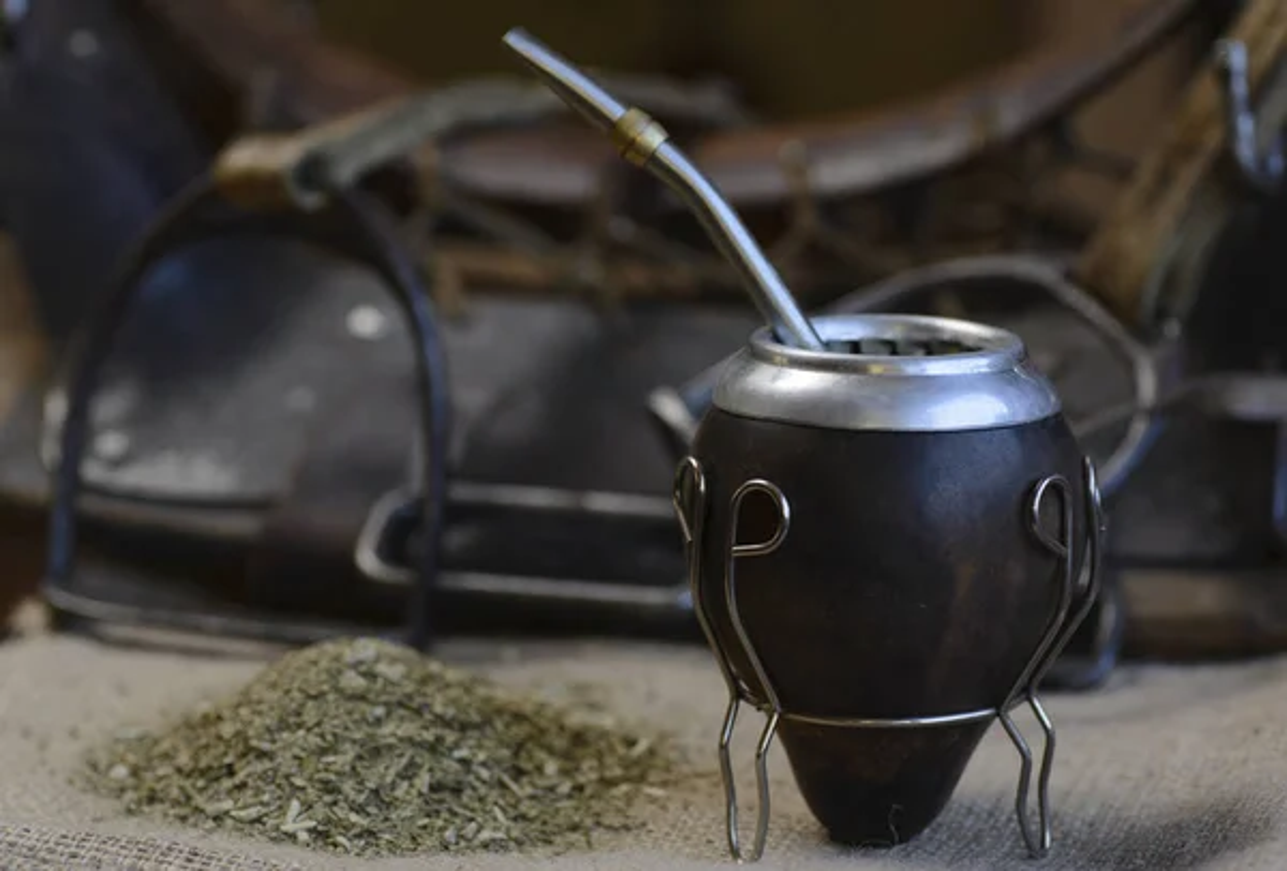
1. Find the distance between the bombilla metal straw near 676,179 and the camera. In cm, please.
Approximately 60.1 centimeters.
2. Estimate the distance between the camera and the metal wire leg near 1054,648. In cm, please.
The camera is 60.3 centimeters from the metal wire leg near 1054,648.
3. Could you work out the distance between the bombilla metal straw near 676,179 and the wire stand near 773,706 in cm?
11.2 centimeters or so.
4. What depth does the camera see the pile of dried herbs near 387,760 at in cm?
The camera is 62.7 centimeters from the pile of dried herbs near 387,760.
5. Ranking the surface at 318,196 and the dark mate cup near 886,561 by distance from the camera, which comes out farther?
The surface at 318,196 is farther.
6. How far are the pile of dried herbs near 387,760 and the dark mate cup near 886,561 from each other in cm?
Somewhere around 13.0 centimeters.
